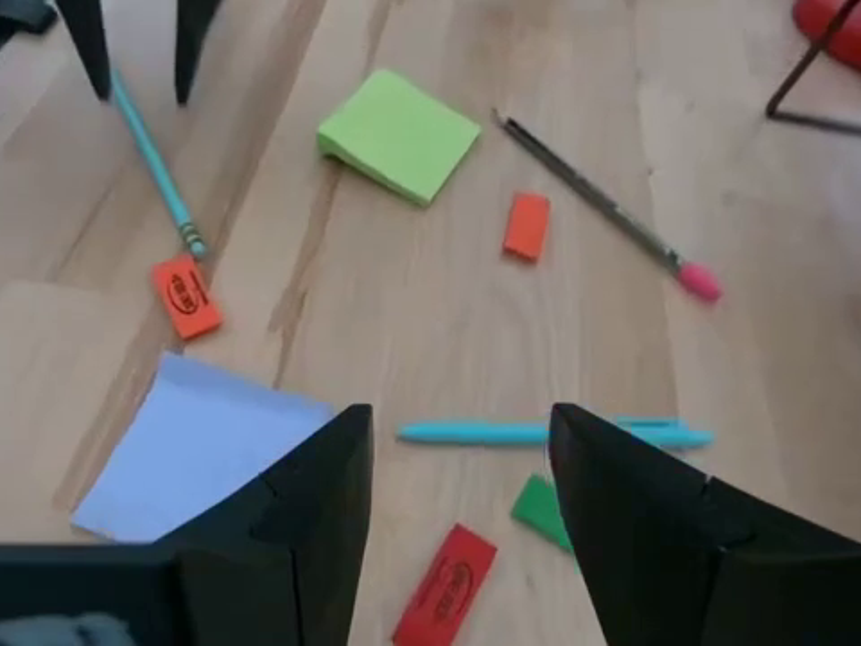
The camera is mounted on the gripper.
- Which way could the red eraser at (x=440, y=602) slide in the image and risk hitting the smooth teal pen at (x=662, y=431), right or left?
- Right
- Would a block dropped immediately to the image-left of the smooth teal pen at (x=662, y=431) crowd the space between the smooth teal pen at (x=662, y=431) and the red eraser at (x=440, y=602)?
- Yes
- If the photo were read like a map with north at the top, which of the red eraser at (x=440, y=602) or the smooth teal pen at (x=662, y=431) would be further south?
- The red eraser
